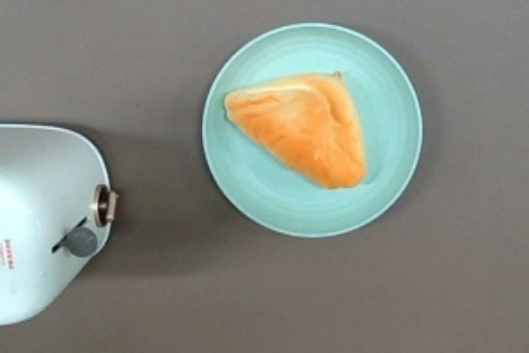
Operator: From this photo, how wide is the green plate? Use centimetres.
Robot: 20.1
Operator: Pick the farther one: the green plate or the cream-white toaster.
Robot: green plate
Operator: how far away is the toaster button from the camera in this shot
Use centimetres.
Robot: 53.2
